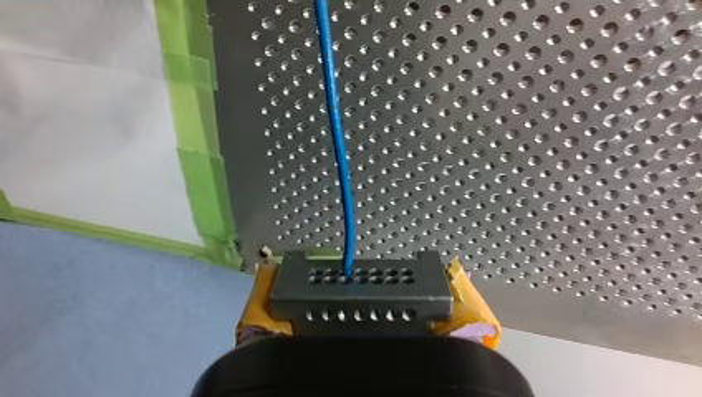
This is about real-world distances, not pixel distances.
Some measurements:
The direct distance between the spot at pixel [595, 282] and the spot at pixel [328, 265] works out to 38 centimetres.
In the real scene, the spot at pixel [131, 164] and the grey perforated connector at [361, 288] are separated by 43 centimetres, point to point.
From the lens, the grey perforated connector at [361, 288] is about 12 centimetres away.
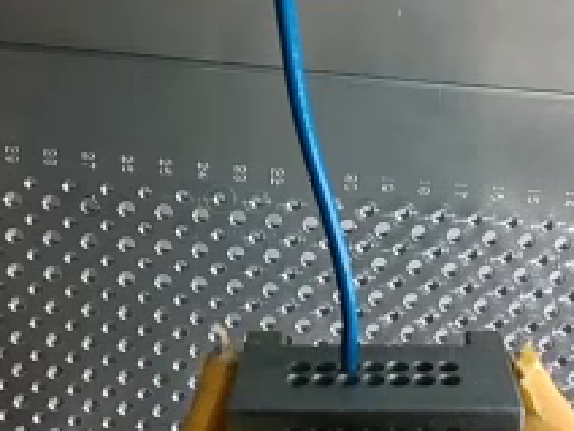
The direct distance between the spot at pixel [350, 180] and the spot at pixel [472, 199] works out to 7 centimetres.
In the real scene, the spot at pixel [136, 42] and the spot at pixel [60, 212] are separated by 10 centimetres, point to point.
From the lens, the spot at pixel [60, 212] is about 46 centimetres away.
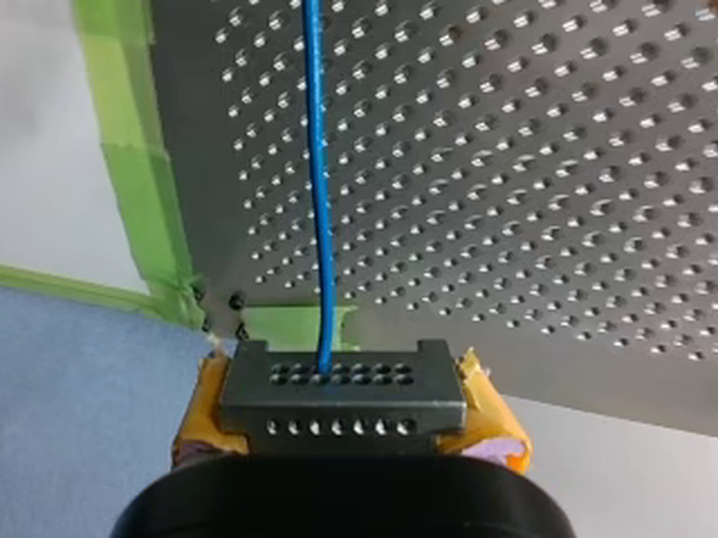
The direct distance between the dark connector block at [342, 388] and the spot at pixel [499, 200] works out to 25 centimetres.
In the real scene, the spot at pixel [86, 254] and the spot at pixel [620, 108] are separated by 35 centimetres, point to point.
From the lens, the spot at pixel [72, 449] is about 62 centimetres away.
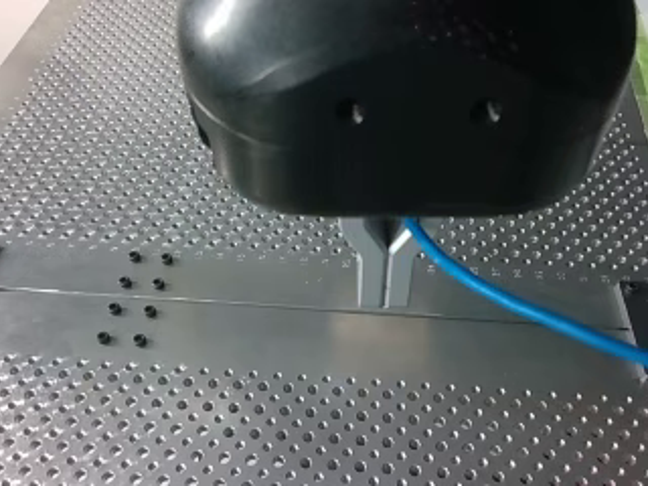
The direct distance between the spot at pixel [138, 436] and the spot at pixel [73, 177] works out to 31 centimetres.
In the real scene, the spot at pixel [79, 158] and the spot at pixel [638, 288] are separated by 58 centimetres, point to point.
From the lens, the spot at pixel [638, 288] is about 55 centimetres away.
